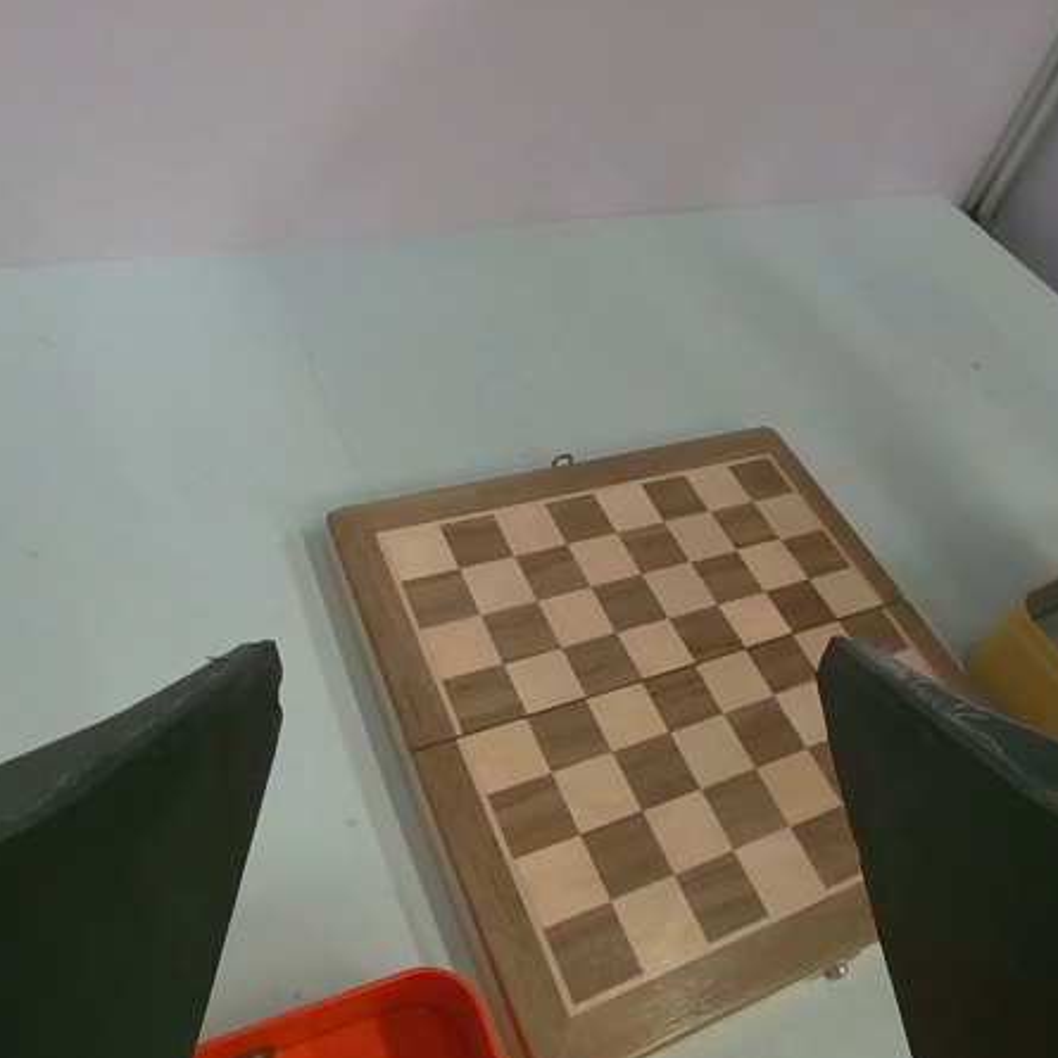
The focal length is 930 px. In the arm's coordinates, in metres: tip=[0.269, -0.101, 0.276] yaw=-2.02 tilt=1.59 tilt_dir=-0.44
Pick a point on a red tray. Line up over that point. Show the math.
Red tray: at (412, 1033)
Spot straight below the gripper: (424, 1033)
Gap right in the picture: about -0.004 m
Gap up in the picture: about 0.000 m
Picture right, in the arm's axes = (cos(yaw), sin(yaw)) = (cos(-2.02), sin(-2.02)) = (-0.434, -0.901)
Picture up, in the arm's axes = (-sin(yaw), cos(yaw)) = (0.901, -0.434)
Move = gap right * picture right + gap up * picture up = -0.004 * (-0.434, -0.901) + 0.000 * (0.901, -0.434) = (0.002, 0.004) m
Goal = tip + move = (0.269, -0.101) + (0.002, 0.004) = (0.271, -0.097) m
Distance to move = sqrt(0.002^2 + 0.004^2) = 0.004 m
Lined up before moving (within 0.02 m)? 0.004 < 0.02, so yes
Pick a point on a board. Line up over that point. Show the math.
Board: at (595, 635)
Spot straight below the gripper: (424, 1033)
Gap right in the picture: about 0.066 m
Gap up in the picture: about 0.176 m
Picture right, in the arm's axes = (cos(yaw), sin(yaw)) = (cos(-2.02), sin(-2.02)) = (-0.434, -0.901)
Picture up, in the arm's axes = (-sin(yaw), cos(yaw)) = (0.901, -0.434)
Move = gap right * picture right + gap up * picture up = 0.066 * (-0.434, -0.901) + 0.176 * (0.901, -0.434) = (0.130, -0.136) m
Goal = tip + move = (0.269, -0.101) + (0.130, -0.136) = (0.399, -0.237) m
Distance to move = sqrt(0.130^2 + (-0.136)^2) = 0.188 m
Lined up before moving (within 0.02 m)? 0.188 >= 0.02, so no
